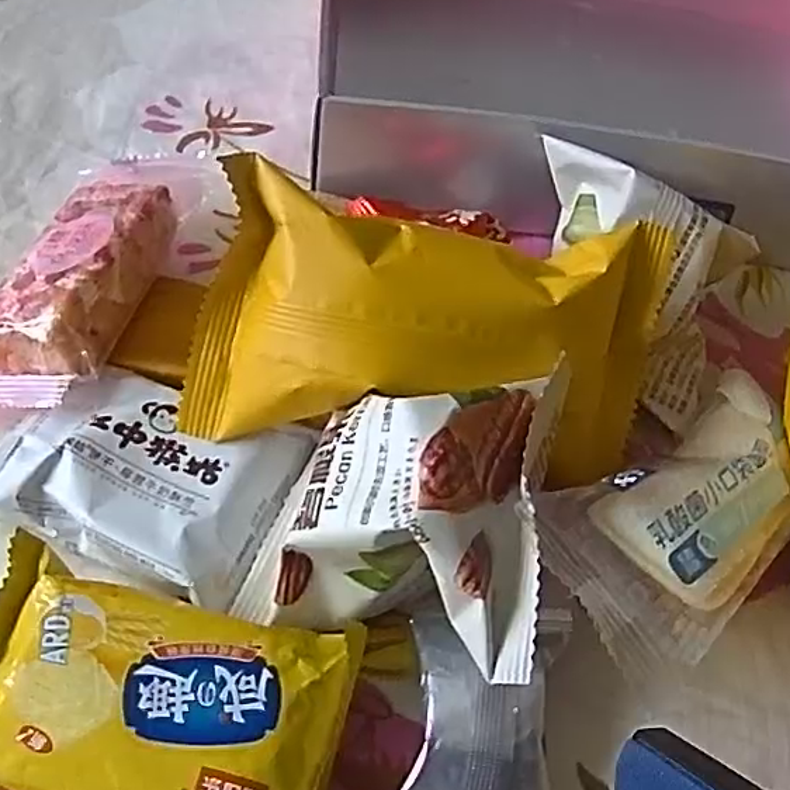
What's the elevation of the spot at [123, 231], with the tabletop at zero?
It's 2.8 centimetres up.
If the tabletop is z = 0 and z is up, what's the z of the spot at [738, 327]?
Its height is 0.0 centimetres.
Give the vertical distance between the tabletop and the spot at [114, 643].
Its height is 2.1 centimetres.
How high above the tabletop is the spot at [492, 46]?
Its height is 0.0 centimetres.
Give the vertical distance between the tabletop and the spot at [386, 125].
Its height is 4.2 centimetres.
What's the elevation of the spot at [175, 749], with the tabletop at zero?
It's 1.9 centimetres up.
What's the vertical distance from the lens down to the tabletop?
The camera is at 22.7 centimetres.
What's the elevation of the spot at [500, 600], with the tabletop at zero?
Its height is 3.6 centimetres.
